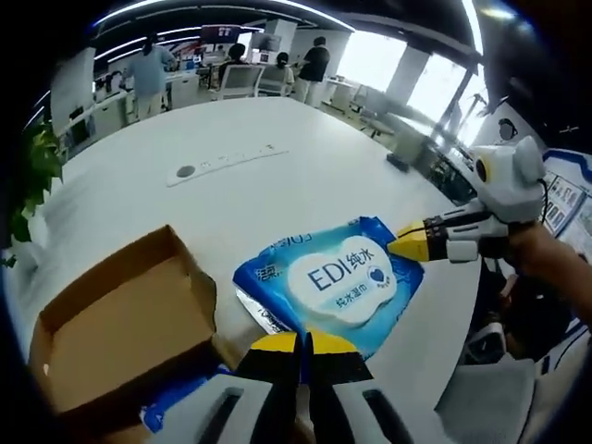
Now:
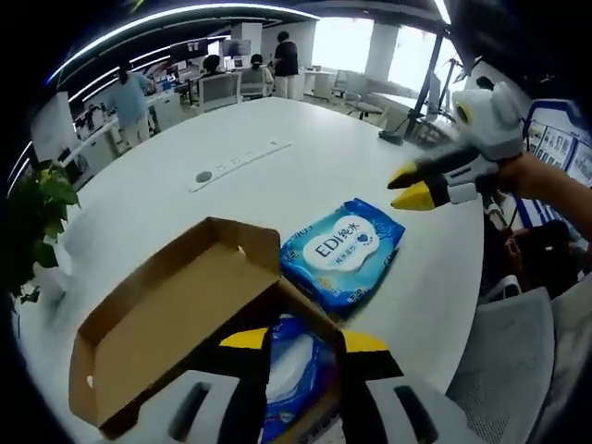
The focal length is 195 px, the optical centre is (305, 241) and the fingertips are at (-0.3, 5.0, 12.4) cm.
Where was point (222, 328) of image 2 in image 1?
[150, 372]
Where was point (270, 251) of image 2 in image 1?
[208, 300]
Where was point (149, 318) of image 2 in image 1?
[96, 326]
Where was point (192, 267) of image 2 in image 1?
[143, 280]
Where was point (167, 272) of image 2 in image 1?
[120, 278]
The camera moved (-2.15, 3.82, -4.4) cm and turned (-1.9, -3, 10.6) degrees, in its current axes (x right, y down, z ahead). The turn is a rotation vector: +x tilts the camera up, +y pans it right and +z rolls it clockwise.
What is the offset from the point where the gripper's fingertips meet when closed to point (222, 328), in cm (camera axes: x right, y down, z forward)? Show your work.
Same point in image 1: (150, 372)
Lens distortion: too large to triangulate
Depth ≈ 13.0 cm
Right of the camera ≈ -6.4 cm
Down from the camera ≈ 6.7 cm
Offset = (right, down, depth) − fingertips = (-6.4, 6.7, 13.0) − (-0.3, 5.0, 12.4) = (-6.1, 1.7, 0.6) cm
Would closing now pinch that exact spot? no
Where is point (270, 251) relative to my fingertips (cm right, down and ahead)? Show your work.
Same point in image 1: (208, 300)
Lens distortion: too large to triangulate
Depth ≈ 16.5 cm
Right of the camera = (x − centre x) × depth / focal length = (270 − 305) × 16.5 / 195 = -3.0 cm
Down from the camera = (y − centre y) × depth / focal length = (251 − 241) × 16.5 / 195 = 0.8 cm
Offset = (right, down, depth) − fingertips = (-3.0, 0.8, 16.5) − (-0.3, 5.0, 12.4) = (-2.7, -4.2, 4.1) cm
Would closing now pinch that exact spot? no
